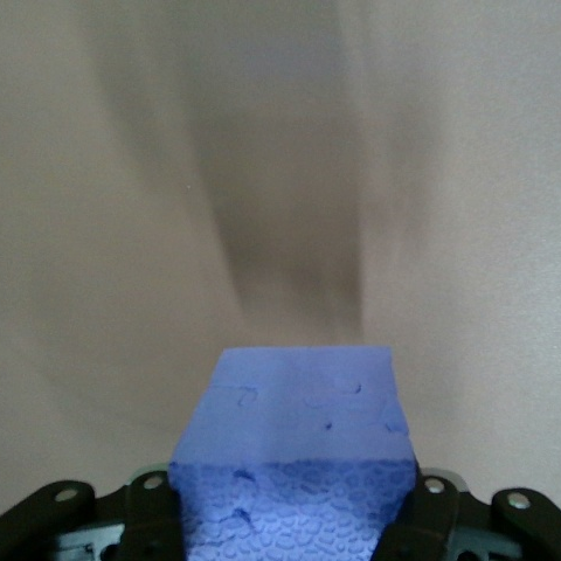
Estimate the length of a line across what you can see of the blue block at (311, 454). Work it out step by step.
Real size ≈ 5.7 cm
Edge pixels: (174, 454), (413, 454)
Size in the image = 413 − 174 = 239 px
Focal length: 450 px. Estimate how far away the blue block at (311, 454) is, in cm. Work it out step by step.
Depth = focal length × real size / size in the image = 450 × 5.7 / 239 = 10.7 cm
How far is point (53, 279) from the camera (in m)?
0.259
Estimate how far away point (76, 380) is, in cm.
29.0
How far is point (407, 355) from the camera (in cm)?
22.6
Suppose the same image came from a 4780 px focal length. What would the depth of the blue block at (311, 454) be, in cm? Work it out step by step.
Depth = focal length × real size / size in the image = 4780 × 5.7 / 239 = 114.0 cm
